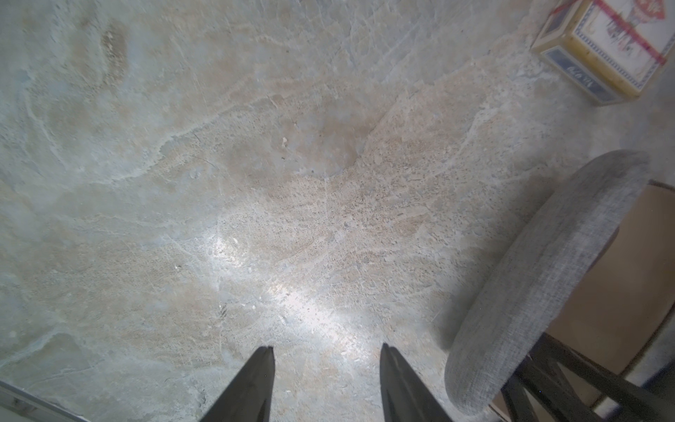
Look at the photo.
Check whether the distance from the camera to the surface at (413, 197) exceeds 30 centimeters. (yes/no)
no
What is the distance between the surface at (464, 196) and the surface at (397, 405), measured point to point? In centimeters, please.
12.7 centimeters
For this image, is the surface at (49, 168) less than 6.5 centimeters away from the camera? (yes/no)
no
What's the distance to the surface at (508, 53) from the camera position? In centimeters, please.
13.4 centimeters
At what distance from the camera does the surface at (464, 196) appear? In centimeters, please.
15.4 centimeters
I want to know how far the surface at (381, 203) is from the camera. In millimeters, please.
152 millimeters
